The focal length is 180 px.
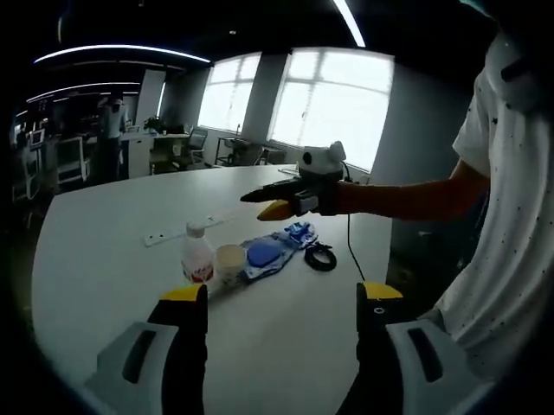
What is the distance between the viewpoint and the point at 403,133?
68.91 inches

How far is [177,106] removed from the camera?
175.45 inches

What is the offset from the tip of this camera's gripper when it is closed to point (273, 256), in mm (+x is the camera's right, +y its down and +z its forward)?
(-21, 94, 376)

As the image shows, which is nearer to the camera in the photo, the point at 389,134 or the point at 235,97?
the point at 389,134

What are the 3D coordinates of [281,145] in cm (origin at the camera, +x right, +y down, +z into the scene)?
(-0.9, -96.7, 286.0)

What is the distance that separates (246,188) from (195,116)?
14.142 ft

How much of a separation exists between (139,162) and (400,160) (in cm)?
382.1

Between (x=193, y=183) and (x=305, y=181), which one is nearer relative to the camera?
(x=305, y=181)

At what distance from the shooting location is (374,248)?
68.1 centimetres

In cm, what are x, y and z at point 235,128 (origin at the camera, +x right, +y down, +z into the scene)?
(-96.1, -155.9, 339.0)

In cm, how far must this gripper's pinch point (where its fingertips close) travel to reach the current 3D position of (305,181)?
25.0

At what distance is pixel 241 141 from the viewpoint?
2.96 metres

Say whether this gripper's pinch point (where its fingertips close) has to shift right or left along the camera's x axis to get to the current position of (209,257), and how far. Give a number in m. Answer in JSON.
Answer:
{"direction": "left", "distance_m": 0.123}

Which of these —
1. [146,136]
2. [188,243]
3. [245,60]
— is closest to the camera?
[188,243]

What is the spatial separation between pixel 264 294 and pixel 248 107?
3398 mm

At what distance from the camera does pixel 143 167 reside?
235.0 cm

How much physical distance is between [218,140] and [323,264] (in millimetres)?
3150

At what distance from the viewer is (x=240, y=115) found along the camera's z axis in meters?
3.26

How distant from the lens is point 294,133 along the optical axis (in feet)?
9.00

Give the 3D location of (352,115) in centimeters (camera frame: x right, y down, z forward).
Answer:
(96.9, -123.5, 216.0)

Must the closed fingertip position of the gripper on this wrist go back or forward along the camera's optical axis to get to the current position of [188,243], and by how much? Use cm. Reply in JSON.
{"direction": "forward", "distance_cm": 14.3}

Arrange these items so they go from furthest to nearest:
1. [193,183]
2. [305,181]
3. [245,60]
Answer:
[245,60] → [193,183] → [305,181]

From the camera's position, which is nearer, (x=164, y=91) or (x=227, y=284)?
(x=227, y=284)

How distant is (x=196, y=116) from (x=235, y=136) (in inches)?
67.37

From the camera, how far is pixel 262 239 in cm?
56.0

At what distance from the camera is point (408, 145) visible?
1.76 meters

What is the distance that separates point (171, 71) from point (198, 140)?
399.4cm
